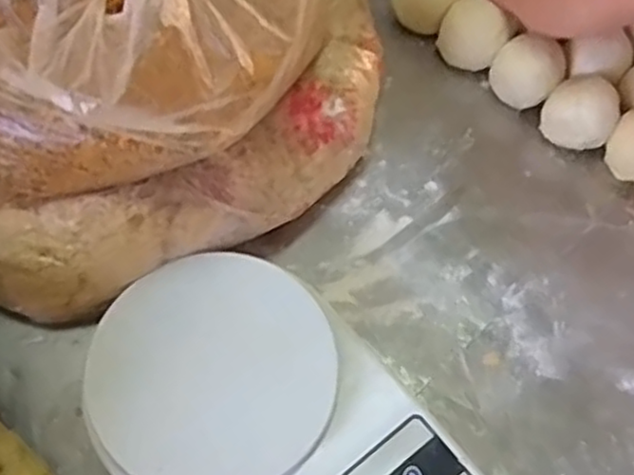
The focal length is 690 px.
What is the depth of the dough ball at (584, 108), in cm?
43.3
